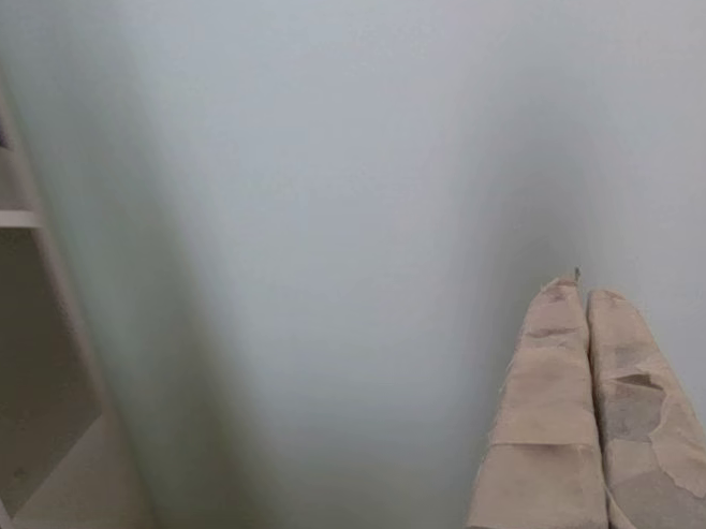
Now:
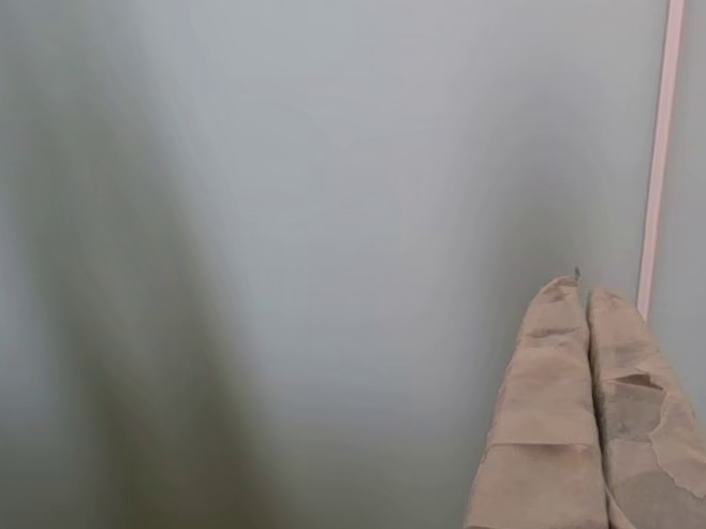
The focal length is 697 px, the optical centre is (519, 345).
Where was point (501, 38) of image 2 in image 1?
[502, 33]
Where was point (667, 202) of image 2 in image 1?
[671, 202]
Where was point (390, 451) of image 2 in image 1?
[387, 455]
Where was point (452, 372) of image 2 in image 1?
[450, 375]
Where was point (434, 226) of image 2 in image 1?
[432, 226]
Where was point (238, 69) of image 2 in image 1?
[232, 64]
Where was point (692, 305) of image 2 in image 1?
[696, 307]
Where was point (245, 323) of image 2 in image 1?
[239, 325]
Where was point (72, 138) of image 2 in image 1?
[61, 135]
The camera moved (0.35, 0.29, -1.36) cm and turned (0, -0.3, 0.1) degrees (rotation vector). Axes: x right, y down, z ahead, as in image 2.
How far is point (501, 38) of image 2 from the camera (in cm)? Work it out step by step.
In image 1: (502, 33)
Lens distortion: small
Without the rotation = (502, 33) rotated by (0, 0.3, -0.1) degrees = (505, 33)
Shift in y = 33 − 38 = -5 px, too small to triangulate
Estimated depth ≈ 56.0 cm
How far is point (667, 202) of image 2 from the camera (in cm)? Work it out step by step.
In image 1: (671, 202)
Lens distortion: small
Without the rotation = (671, 202) rotated by (0, 0.3, -0.1) degrees = (675, 202)
Shift in x = 675 − 667 = 8 px, too small to triangulate
Estimated depth ≈ 62.7 cm
